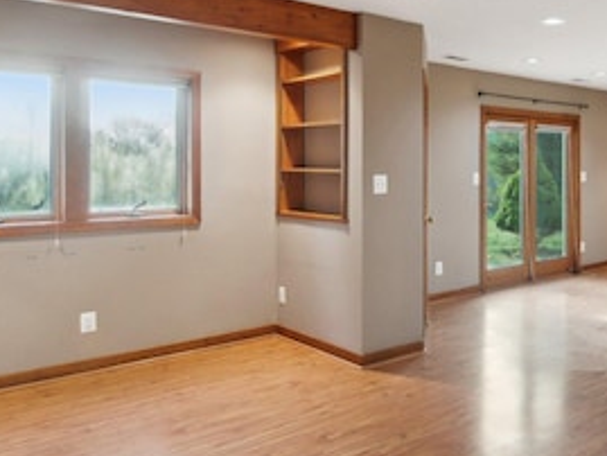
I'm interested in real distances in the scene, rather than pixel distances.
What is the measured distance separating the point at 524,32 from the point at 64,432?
13.2ft

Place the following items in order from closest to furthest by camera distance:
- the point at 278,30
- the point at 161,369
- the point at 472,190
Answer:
1. the point at 278,30
2. the point at 161,369
3. the point at 472,190

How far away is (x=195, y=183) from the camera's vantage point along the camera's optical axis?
205 inches

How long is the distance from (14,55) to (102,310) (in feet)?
5.89

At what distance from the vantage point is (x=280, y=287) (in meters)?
5.62

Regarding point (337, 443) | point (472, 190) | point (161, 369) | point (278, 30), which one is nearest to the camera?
point (337, 443)

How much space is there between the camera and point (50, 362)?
478cm

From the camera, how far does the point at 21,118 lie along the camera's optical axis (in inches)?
182

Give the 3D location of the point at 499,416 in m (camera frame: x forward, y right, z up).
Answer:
(3.66, 1.15, -1.09)

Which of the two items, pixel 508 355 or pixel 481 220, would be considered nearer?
pixel 508 355

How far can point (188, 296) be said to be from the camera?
527cm

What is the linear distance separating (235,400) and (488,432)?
5.20 ft

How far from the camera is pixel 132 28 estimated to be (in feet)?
15.8

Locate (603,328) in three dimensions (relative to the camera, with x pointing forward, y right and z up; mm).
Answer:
(5355, 2668, -904)

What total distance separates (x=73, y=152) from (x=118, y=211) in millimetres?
521

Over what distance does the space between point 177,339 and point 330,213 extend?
1.48 m

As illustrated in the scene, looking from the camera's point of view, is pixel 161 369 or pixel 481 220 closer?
pixel 161 369

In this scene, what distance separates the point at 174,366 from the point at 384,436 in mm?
1965

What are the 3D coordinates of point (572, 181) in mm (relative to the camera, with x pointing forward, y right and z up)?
(7880, 3552, 598)

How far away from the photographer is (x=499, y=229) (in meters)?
7.45

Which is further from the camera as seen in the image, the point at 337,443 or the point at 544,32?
the point at 544,32

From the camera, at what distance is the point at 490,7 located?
3.99 m

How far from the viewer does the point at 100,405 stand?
14.1 ft
